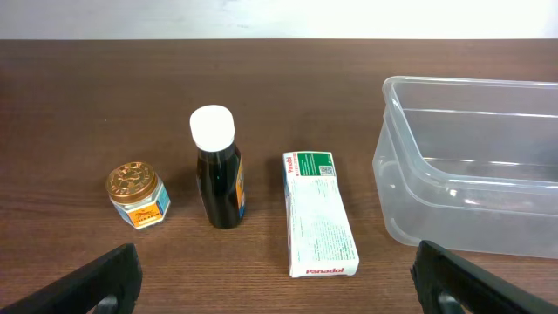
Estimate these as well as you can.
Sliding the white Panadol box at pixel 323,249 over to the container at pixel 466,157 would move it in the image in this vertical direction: up.
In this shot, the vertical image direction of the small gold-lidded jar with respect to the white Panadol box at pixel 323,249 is up.
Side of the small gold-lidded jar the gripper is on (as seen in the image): right
